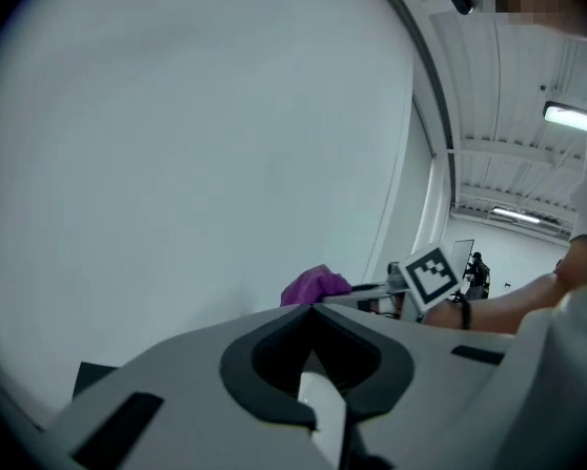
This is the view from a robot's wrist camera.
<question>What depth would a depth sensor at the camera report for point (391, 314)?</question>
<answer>17.0 cm.</answer>
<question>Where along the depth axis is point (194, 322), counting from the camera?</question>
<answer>30.2 cm.</answer>
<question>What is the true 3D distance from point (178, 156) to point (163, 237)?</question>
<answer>13.9 cm.</answer>
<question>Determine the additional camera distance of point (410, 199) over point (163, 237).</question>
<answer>108.3 cm.</answer>
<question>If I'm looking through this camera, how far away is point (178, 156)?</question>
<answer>22.0 cm.</answer>
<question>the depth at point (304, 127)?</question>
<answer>32.8 cm.</answer>
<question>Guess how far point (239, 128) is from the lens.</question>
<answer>25.9 cm.</answer>
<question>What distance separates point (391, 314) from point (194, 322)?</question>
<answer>37.9 cm.</answer>
